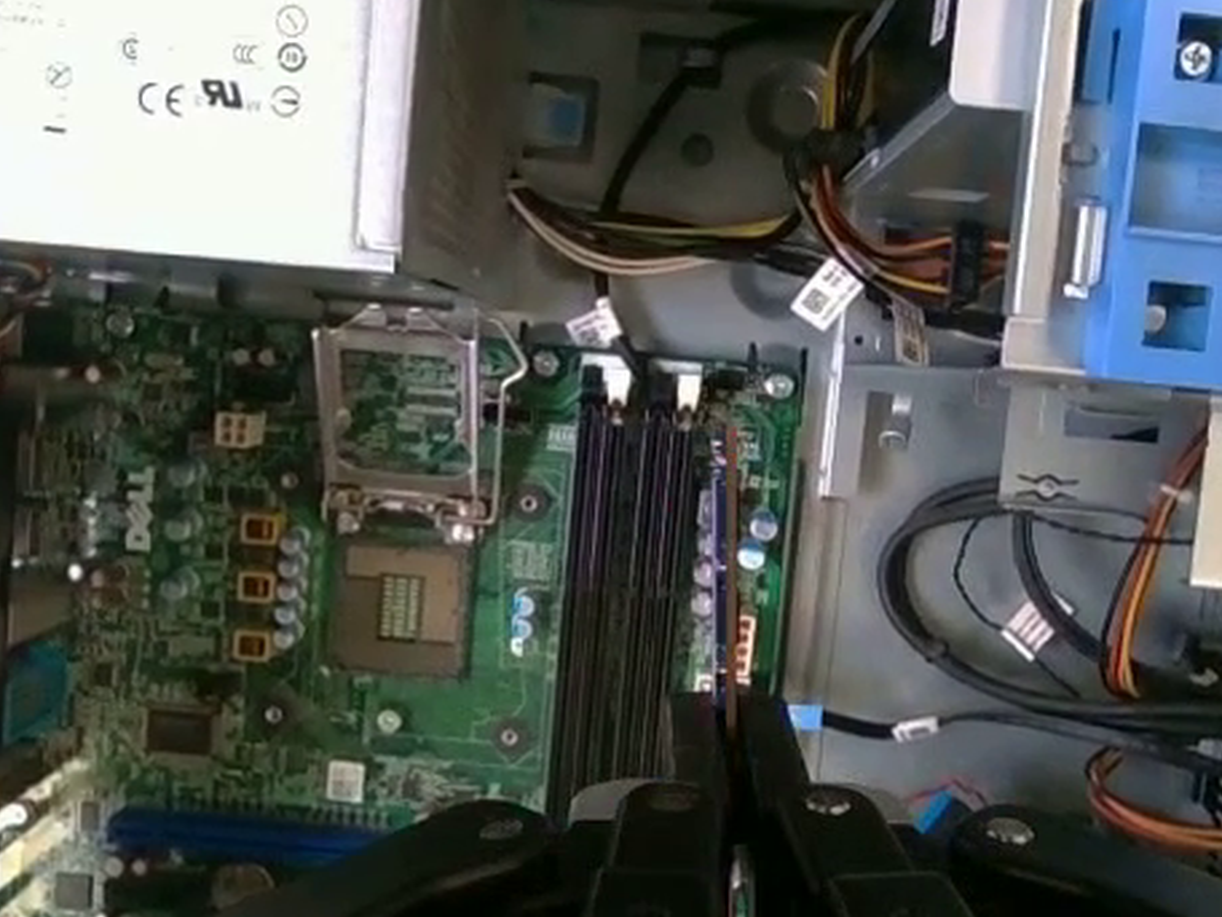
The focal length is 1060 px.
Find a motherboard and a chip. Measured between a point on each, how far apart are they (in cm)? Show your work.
Motherboard: at (338, 545), depth ~ 33.0 cm
Chip: at (178, 733), depth ~ 33.4 cm
Gap in the image plane ~ 8.0 cm
Depth gap = 33.4 - 33.0 = 0.4 cm
Total distance = sqrt(gap in the image plane**2 + depth gap**2) = sqrt(8.0**2 + 0.4**2) = 8.0 cm
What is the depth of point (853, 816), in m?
0.12
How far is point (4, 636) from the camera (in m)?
0.28
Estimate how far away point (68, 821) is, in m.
0.34
